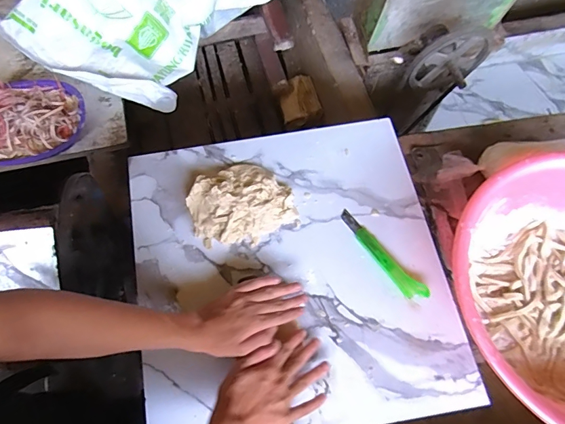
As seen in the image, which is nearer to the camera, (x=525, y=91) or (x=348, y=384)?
(x=348, y=384)

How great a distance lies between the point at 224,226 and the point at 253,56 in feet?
2.580

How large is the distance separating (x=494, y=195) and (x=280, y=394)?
0.437m

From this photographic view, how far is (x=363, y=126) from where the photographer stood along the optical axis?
765 millimetres

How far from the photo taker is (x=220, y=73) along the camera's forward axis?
123.1 centimetres

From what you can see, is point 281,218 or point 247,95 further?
point 247,95

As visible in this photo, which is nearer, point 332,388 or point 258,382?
point 258,382

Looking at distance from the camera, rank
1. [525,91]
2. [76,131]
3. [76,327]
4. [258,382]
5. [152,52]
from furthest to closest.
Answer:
[525,91] → [152,52] → [76,131] → [258,382] → [76,327]

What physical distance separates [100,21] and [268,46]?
1.625 feet

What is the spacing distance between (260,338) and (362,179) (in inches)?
13.19

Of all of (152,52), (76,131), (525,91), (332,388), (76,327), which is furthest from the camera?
(525,91)

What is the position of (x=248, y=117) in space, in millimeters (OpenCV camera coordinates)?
(-104, -284, 1196)

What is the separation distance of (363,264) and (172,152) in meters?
0.383

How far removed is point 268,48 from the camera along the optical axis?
1213 millimetres

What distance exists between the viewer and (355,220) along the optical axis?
0.695 metres

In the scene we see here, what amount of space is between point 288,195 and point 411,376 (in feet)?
1.096

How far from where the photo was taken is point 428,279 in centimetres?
67.1

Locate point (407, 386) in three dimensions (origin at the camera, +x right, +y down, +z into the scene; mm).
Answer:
(184, 259, 617)

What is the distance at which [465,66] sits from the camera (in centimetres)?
106.5

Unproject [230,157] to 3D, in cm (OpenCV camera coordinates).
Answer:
(-9.6, -9.8, 71.5)

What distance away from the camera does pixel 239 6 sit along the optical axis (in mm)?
1007

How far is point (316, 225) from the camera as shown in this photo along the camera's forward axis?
685 millimetres

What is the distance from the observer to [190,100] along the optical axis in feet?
3.833
